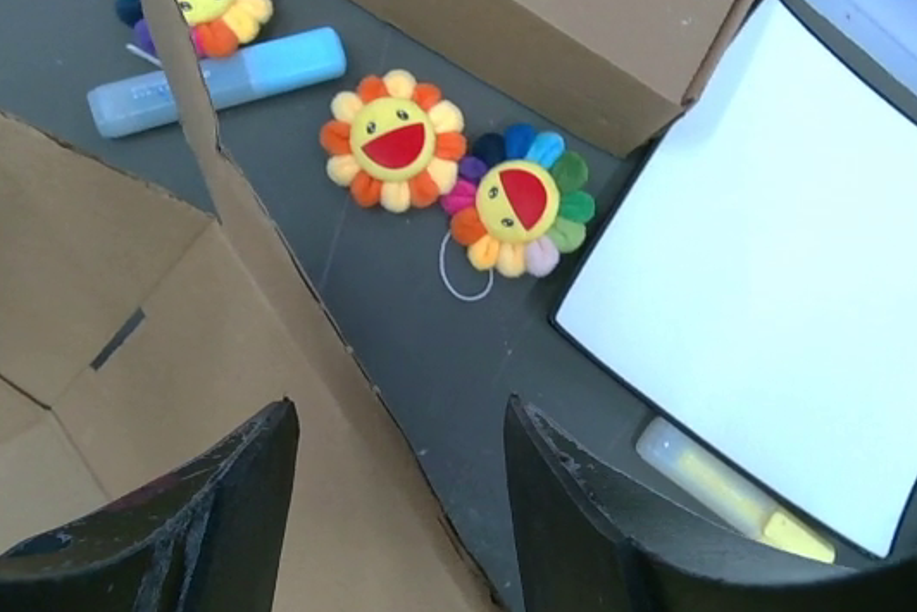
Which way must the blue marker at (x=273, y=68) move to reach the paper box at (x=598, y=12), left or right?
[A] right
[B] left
A
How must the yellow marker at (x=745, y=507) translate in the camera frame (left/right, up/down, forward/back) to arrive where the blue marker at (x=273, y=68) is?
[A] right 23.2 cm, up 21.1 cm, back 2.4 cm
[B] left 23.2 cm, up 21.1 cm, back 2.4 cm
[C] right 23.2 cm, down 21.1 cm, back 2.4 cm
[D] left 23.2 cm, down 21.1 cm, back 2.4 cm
B
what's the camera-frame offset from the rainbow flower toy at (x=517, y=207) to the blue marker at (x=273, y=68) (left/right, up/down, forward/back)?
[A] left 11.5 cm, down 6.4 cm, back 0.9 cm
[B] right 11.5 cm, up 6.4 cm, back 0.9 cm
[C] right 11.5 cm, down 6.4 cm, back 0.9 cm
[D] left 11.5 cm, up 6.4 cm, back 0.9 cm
D
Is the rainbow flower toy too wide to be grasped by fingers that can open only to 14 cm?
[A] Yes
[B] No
B
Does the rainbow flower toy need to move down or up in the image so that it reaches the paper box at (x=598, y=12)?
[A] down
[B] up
B
